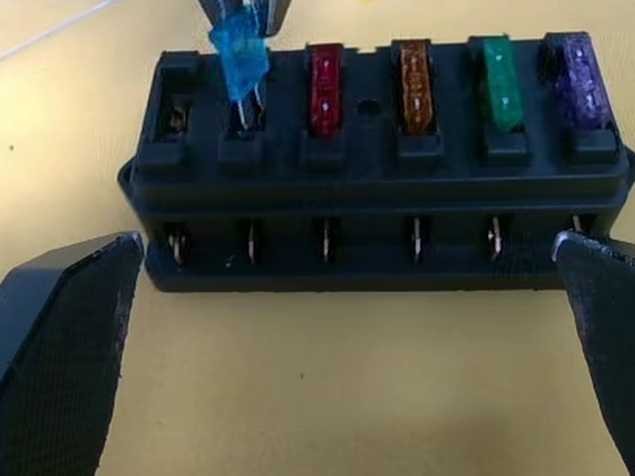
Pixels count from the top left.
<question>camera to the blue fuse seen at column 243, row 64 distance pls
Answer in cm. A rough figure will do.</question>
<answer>11cm</answer>
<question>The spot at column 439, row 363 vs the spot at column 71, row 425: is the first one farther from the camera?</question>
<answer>yes</answer>
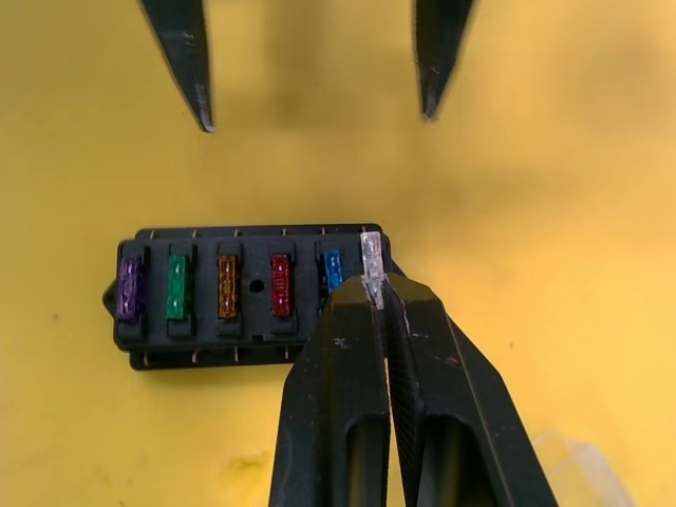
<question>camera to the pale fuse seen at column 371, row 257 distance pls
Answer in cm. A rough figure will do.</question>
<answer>11cm</answer>
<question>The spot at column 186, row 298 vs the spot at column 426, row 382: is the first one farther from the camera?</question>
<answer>yes</answer>
